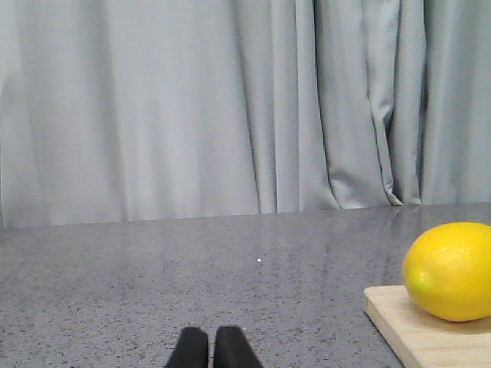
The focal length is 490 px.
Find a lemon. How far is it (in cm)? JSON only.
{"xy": [465, 266], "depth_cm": 30.5}
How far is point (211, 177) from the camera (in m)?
0.71
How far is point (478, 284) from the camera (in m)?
0.30
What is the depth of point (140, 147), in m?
0.71
